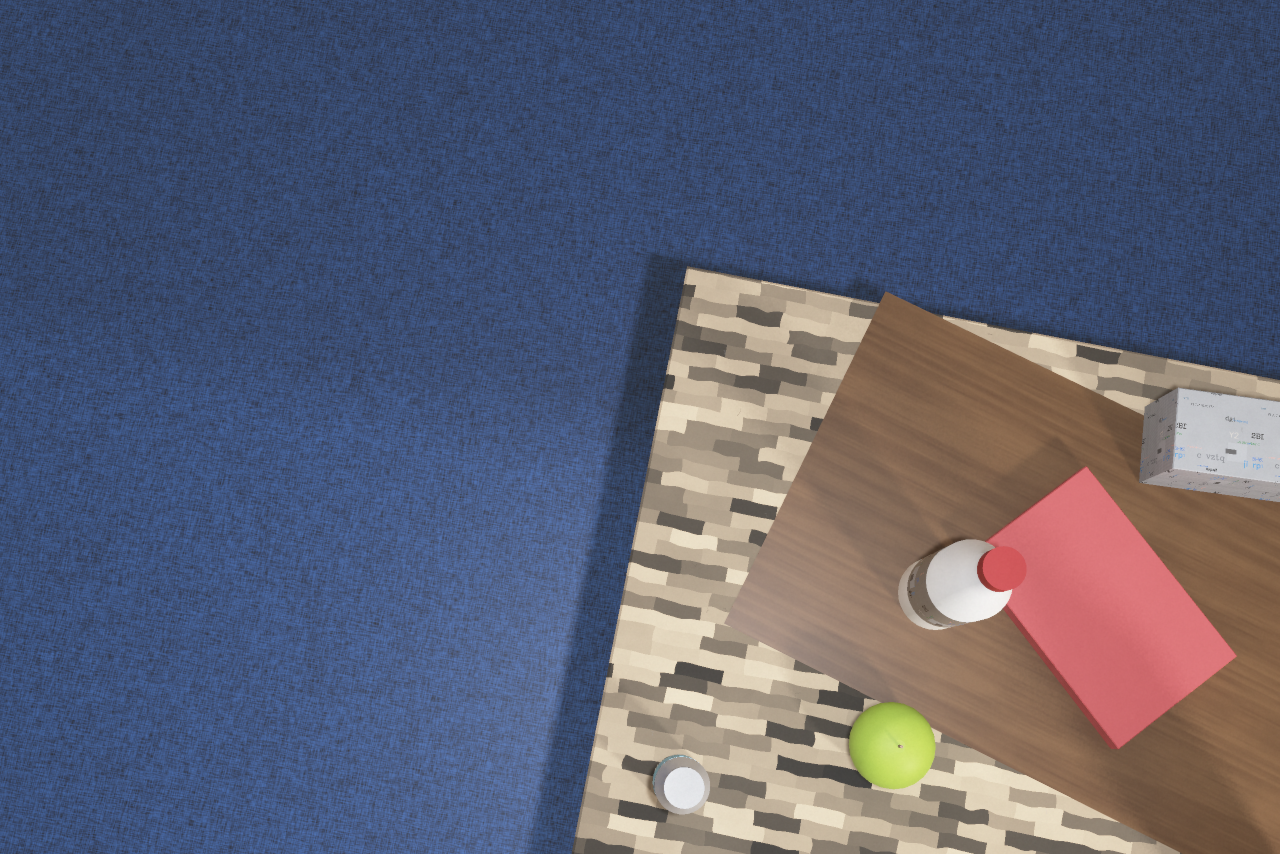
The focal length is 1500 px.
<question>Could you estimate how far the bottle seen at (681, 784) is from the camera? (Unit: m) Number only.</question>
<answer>1.11</answer>
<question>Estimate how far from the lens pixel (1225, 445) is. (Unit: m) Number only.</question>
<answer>1.19</answer>
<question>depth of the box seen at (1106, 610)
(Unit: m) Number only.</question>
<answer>1.22</answer>
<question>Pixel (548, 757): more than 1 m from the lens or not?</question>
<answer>Yep</answer>
